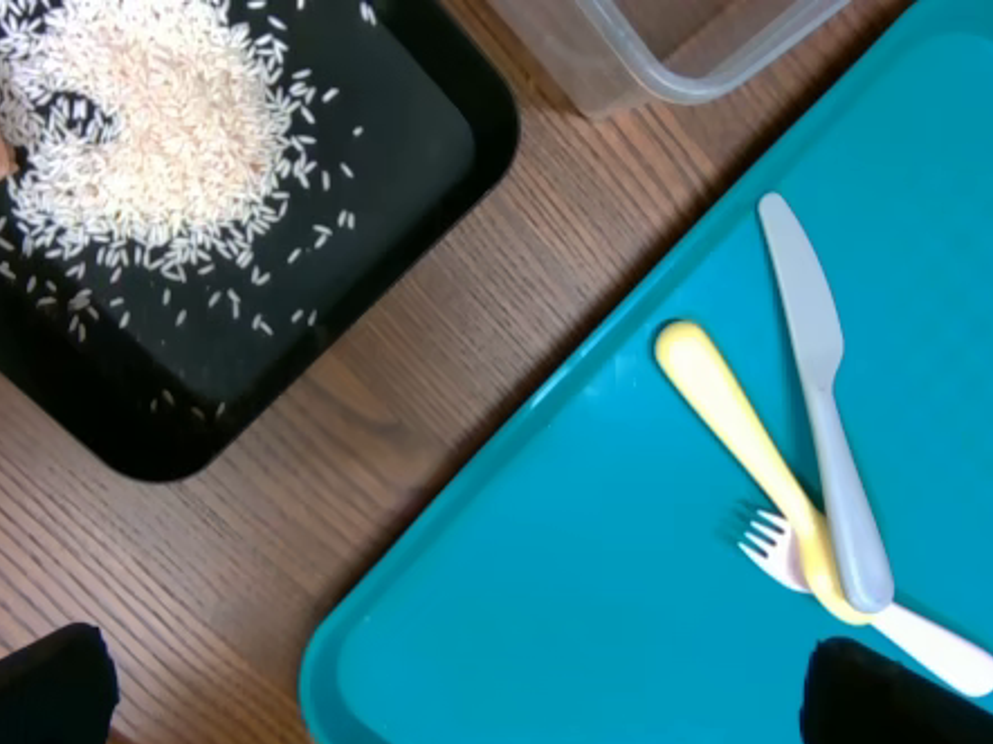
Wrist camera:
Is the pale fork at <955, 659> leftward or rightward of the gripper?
right
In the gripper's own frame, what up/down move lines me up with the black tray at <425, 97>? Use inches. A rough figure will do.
2in up
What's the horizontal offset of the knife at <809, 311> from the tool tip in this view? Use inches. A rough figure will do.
6in right
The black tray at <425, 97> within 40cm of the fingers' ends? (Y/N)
Y
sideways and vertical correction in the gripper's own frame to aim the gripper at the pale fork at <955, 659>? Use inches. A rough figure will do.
9in right / 7in down
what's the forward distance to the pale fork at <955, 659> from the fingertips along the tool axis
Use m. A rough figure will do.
about 0.18m
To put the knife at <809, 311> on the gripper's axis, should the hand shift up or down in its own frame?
down
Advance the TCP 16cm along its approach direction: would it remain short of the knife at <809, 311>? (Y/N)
Y
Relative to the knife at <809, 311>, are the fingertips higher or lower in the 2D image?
lower
